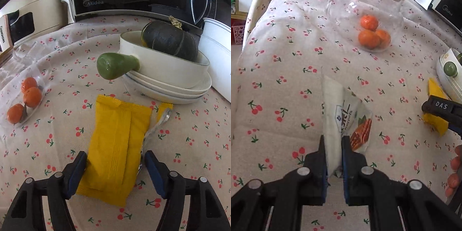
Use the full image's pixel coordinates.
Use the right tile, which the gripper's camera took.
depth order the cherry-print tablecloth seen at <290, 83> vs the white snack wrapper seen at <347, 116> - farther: The cherry-print tablecloth.
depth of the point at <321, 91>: 7.3 in.
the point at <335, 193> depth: 5.5 in.
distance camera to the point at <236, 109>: 5.3 in.
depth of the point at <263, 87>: 6.1 in.
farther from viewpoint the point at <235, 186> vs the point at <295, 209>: The point at <235, 186>.
